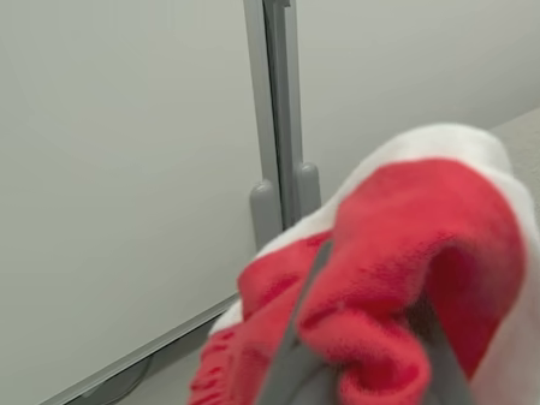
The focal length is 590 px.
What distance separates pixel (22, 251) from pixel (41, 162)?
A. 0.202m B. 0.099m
B.
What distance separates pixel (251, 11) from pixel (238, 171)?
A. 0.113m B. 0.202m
B.
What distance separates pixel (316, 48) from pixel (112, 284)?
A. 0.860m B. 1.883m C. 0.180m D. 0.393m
D.
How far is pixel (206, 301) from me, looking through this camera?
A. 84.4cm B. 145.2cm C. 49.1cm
A.
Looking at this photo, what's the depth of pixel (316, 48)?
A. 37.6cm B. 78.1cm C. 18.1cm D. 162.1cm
B.
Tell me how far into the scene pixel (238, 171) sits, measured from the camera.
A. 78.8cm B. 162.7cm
A.
